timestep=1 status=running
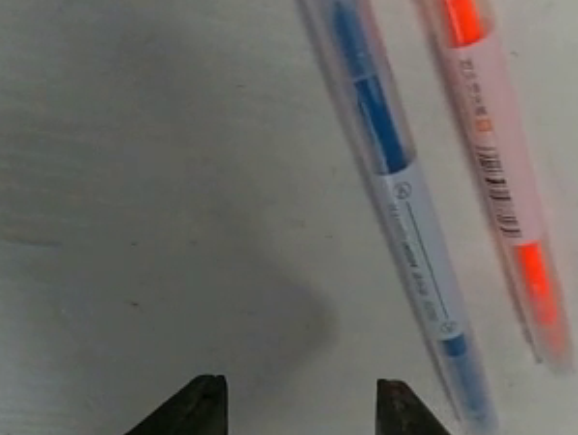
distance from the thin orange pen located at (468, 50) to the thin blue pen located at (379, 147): 2.3 centimetres
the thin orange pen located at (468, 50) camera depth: 13.4 centimetres
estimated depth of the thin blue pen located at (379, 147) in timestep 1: 14.2 centimetres
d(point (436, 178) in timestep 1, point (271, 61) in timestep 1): 4.3 centimetres
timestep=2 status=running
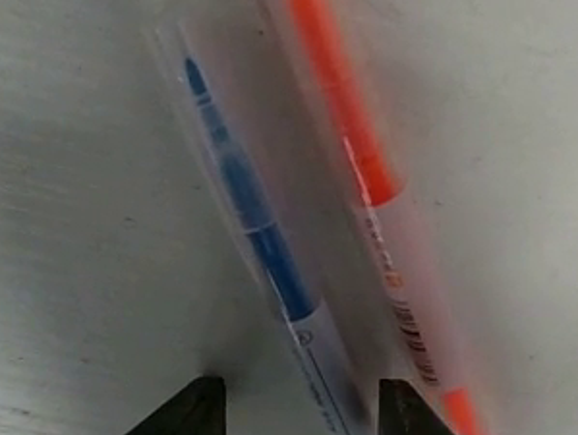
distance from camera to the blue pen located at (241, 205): 12.0 centimetres
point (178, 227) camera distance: 12.4 centimetres
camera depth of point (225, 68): 10.9 centimetres
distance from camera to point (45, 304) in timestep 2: 13.0 centimetres
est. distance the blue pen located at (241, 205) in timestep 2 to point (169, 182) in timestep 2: 1.1 centimetres
